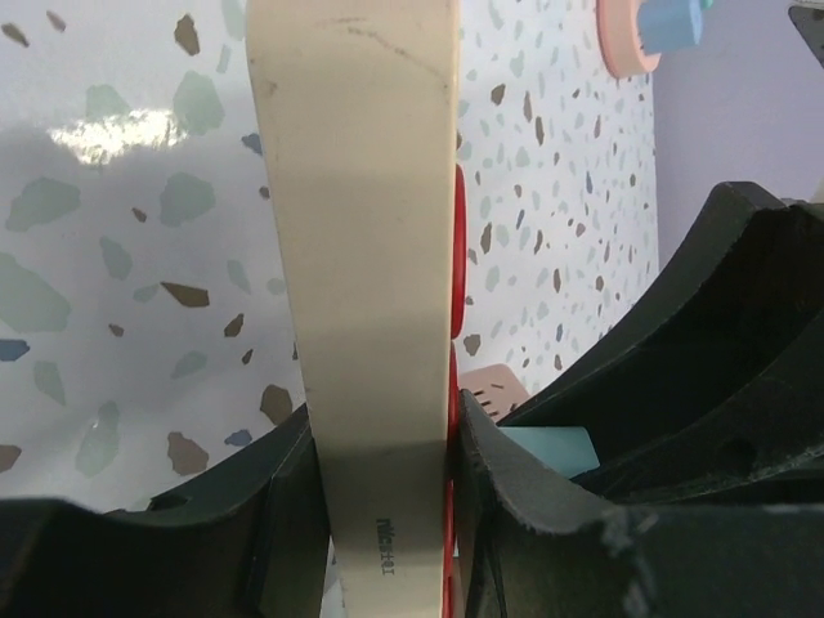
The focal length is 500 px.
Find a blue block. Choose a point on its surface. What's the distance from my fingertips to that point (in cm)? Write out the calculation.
Where the fingertips would meet: pixel (392, 396), depth ≈ 14.8 cm
Blue block: pixel (671, 25), depth ≈ 41.8 cm
Forward = object depth − fingertip depth = 41.8 − 14.8 = 27.0 cm
Right of the fingertips ≈ 22.0 cm
Down from the fingertips ≈ -26.7 cm
Straight-line distance = √(forward² + right² + down²) = √(27.0² + 22.0² + (-26.7)²) = 43.9 cm
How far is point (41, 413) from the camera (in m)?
0.147
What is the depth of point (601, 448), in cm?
14.7
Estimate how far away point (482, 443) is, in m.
0.098
